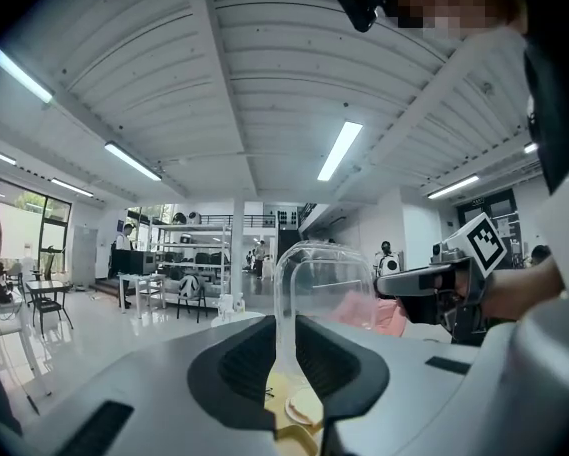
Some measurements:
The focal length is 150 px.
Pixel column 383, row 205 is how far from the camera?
approx. 359.0 cm
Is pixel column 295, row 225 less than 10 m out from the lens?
yes
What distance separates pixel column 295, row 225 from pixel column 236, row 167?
approx. 334.7 cm
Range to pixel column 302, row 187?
approx. 371.2 cm
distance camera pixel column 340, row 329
approx. 7.2 cm
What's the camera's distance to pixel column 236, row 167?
approx. 284.7 cm
